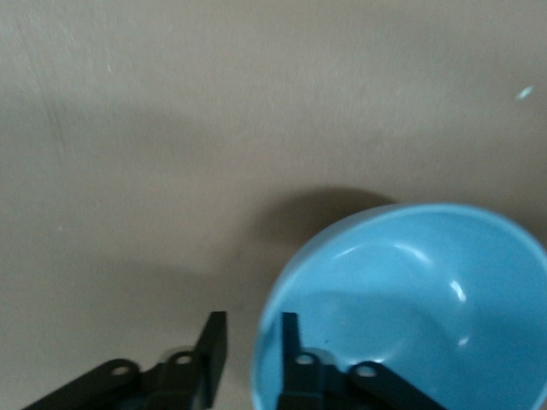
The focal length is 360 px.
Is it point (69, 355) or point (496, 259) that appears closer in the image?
point (496, 259)

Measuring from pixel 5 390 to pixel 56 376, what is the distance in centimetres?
2.6

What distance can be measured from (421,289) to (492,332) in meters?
0.037

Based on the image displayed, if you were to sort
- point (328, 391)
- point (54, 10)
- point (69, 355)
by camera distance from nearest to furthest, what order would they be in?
point (328, 391)
point (54, 10)
point (69, 355)

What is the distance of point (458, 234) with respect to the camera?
0.166m

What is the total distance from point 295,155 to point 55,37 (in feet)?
0.382

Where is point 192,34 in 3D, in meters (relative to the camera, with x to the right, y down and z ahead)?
(-0.036, -0.075, 0.158)

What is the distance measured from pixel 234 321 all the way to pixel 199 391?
0.079m

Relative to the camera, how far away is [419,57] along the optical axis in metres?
0.167

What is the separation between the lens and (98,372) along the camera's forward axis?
111 mm

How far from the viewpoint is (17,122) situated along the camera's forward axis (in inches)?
6.25

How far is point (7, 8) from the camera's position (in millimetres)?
150

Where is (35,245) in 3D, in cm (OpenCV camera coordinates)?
(-11.5, 2.0, 17.0)

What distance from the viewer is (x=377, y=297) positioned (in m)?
0.183

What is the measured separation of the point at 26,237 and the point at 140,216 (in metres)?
0.055

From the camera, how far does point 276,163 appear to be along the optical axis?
0.172 meters

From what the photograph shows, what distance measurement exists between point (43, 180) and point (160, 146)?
57 millimetres

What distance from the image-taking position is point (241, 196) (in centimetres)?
17.4

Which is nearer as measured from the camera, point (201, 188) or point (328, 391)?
point (328, 391)

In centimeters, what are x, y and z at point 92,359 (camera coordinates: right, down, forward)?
(-9.5, 8.1, 18.4)

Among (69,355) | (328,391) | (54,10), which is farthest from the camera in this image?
(69,355)

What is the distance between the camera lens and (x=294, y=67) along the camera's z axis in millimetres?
164
